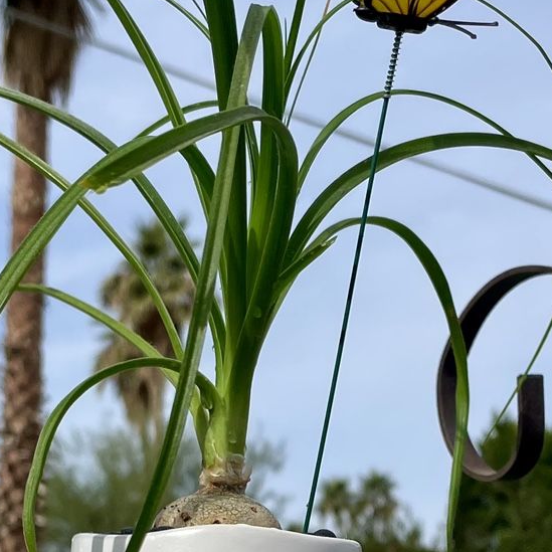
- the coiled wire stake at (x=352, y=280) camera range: 560mm
